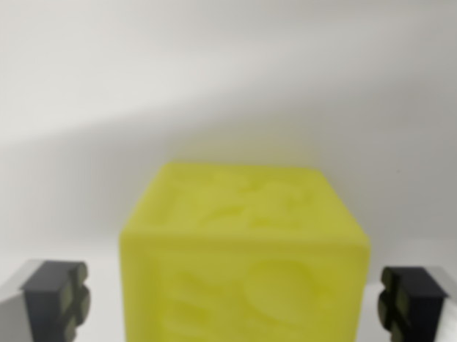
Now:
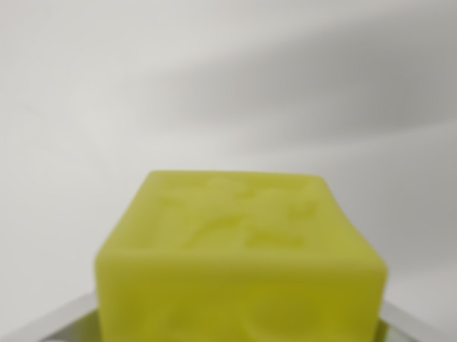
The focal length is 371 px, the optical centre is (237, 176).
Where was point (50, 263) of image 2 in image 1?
out of view
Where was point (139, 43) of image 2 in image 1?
[1, 18]
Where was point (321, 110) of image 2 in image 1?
[418, 167]
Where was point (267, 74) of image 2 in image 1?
[299, 89]
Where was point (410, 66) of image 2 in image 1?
out of view
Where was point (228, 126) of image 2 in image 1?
hidden
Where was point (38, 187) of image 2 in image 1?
out of view
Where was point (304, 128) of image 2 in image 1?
[377, 205]
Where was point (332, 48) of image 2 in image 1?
[453, 30]
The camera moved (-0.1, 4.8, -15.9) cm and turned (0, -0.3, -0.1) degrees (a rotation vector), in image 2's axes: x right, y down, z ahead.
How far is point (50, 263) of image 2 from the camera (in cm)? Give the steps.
In image 1: out of view, so can't triangulate
Depth ≈ 32.9 cm
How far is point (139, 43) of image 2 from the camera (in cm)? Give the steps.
In image 1: (1, 18)
Lens distortion: small
Without the rotation = (1, 18) rotated by (0, 0.3, 0.1) degrees = (4, 18)
Disparity in x = 4 - 139 = -135 px
Pixels from centre = 4 - 237 = -233 px
Depth = (focal length · move right - pixels from centre · move ahead) / disparity = (371 · (-0.1) - (-233) · (-15.9)) / (-135) = (-37.1 - 3704.7) / (-135) = -3741.8 / (-135) = 27.7 cm
